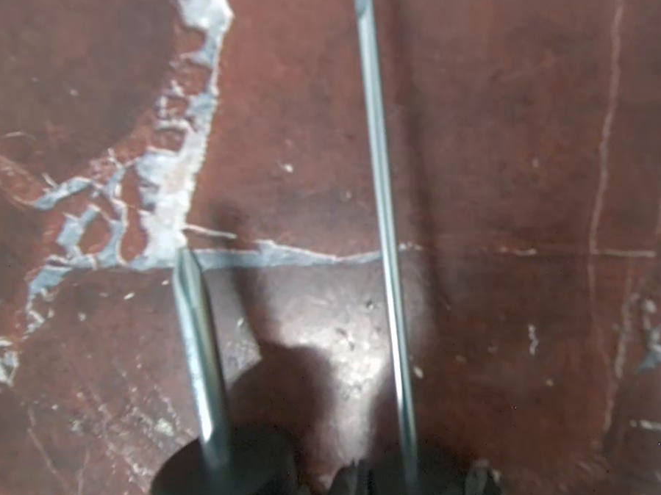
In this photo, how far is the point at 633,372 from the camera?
0.08 metres

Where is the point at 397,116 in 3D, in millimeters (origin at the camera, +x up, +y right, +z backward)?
(20, 11, -80)

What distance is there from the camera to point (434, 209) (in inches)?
3.25

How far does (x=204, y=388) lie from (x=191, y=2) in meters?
0.06

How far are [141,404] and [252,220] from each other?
2.16 inches

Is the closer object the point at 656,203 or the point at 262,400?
the point at 656,203

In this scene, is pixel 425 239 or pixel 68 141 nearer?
pixel 425 239

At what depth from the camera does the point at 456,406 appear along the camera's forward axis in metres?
0.09

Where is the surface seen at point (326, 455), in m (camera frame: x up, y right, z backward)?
(-0.041, 0.000, -0.110)

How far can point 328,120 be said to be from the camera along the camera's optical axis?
0.279 ft

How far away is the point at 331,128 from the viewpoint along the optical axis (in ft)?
0.28

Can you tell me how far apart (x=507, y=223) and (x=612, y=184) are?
1.7cm

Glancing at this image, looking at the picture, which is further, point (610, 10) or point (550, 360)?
point (550, 360)

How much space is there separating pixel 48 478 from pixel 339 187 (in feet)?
0.38

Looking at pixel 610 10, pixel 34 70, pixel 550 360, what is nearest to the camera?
pixel 610 10

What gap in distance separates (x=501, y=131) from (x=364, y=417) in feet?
0.20

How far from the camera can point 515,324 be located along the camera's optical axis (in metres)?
0.08

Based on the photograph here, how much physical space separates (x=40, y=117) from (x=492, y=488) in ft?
0.36

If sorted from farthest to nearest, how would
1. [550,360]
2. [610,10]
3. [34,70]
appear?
[34,70]
[550,360]
[610,10]

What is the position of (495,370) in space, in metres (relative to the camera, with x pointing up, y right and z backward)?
(-0.021, 0.030, -0.088)

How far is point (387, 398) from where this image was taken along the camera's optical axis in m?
0.10

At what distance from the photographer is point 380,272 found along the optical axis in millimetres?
90

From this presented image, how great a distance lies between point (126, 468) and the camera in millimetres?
135
